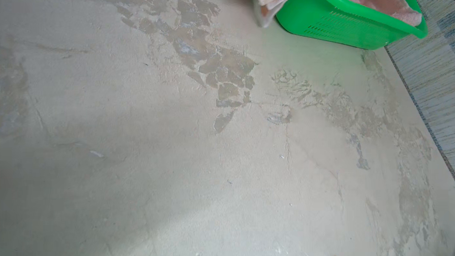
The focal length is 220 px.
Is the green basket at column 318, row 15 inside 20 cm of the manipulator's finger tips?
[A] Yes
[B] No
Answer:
B
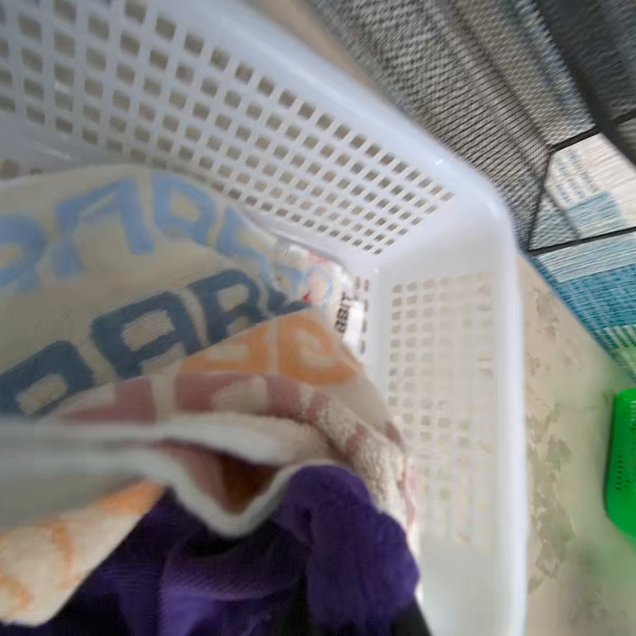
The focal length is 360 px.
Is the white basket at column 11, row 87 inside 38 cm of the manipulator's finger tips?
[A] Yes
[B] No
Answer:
A
